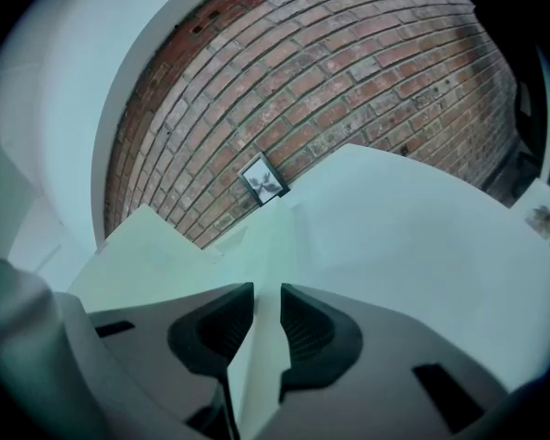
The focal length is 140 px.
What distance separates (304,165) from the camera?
42.3 centimetres

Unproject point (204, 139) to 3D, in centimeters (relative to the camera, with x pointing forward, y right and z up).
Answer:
(39.1, -23.1, 26.8)

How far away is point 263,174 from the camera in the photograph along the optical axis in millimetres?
416

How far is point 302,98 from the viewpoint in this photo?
316mm

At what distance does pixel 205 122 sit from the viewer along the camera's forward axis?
361mm

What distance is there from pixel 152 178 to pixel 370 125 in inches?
33.47

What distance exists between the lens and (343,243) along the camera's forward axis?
0.154 meters

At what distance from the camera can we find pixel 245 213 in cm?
53.5

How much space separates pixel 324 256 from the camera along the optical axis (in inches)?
6.30

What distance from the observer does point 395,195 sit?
0.466ft

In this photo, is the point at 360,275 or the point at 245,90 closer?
the point at 360,275

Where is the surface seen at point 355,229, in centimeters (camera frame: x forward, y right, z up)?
(15.6, 9.7, -1.2)

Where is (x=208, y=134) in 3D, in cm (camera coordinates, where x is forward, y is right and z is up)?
(38.3, -21.5, 27.8)

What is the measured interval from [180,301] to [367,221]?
191 millimetres

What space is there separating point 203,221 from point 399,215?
633 mm

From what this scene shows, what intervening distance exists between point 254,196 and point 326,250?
326 millimetres

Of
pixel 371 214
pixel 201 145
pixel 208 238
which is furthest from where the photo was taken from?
pixel 208 238

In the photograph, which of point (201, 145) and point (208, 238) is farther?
point (208, 238)

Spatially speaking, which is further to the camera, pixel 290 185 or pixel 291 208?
pixel 290 185

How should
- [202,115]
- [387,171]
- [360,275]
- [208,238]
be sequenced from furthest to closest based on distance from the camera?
[208,238], [202,115], [387,171], [360,275]

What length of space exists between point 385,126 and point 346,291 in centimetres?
50.4

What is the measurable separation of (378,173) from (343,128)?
0.851 feet

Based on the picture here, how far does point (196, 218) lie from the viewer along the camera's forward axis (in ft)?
1.859
